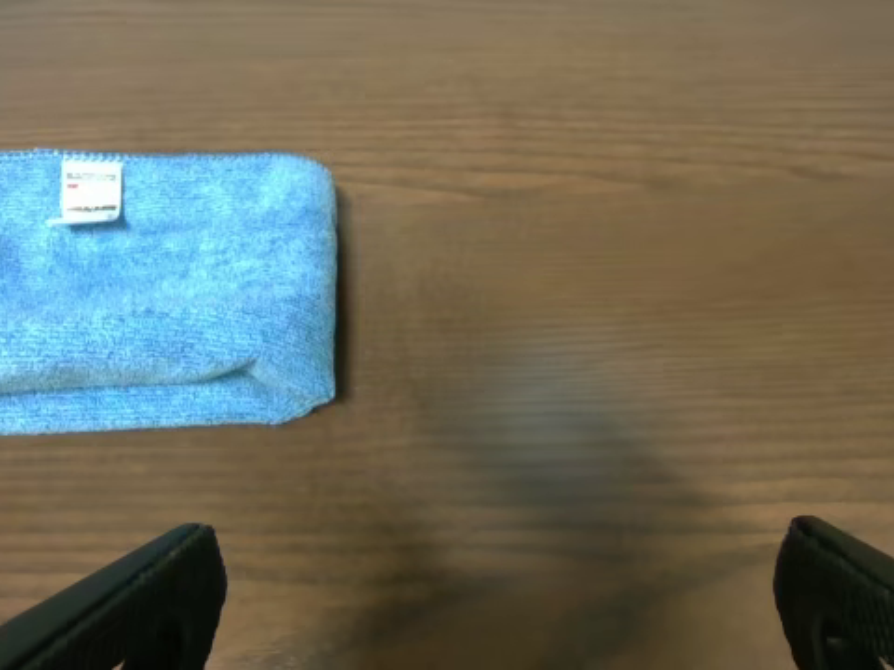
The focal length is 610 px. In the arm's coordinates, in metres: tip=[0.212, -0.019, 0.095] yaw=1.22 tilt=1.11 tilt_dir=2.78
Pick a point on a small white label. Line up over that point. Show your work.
Small white label: at (94, 188)
Where the gripper would land: (473, 664)
Error right in the image ≈ -0.160 m
Error up in the image ≈ 0.163 m
Image right, in the arm's axes = (cos(yaw), sin(yaw)) = (cos(1.22), sin(1.22)) = (0.344, 0.939)
Image up, in the arm's axes = (-sin(yaw), cos(yaw)) = (-0.939, 0.344)
Move = error right · image right + error up · image up = -0.160 · (0.344, 0.939) + 0.163 · (-0.939, 0.344) = (-0.208, -0.094) m
Target = tip + move = (0.212, -0.019) + (-0.208, -0.094) = (0.004, -0.113) m
Length of the move = √((-0.208)² + (-0.094)²) = 0.228 m
Already lined up (within 0.02 m)? 0.228 ≥ 0.02, so no
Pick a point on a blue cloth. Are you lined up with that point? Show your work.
Blue cloth: at (142, 322)
Where the gripper would land: (473, 664)
Error right in the image ≈ -0.118 m
Error up in the image ≈ 0.098 m
Image right, in the arm's axes = (cos(yaw), sin(yaw)) = (cos(1.22), sin(1.22)) = (0.344, 0.939)
Image up, in the arm's axes = (-sin(yaw), cos(yaw)) = (-0.939, 0.344)
Move = error right · image right + error up · image up = -0.118 · (0.344, 0.939) + 0.098 · (-0.939, 0.344) = (-0.133, -0.077) m
Target = tip + move = (0.212, -0.019) + (-0.133, -0.077) = (0.079, -0.096) m
Length of the move = √((-0.133)² + (-0.077)²) = 0.154 m
Lined up (within 0.02 m)? 0.154 ≥ 0.02, so no
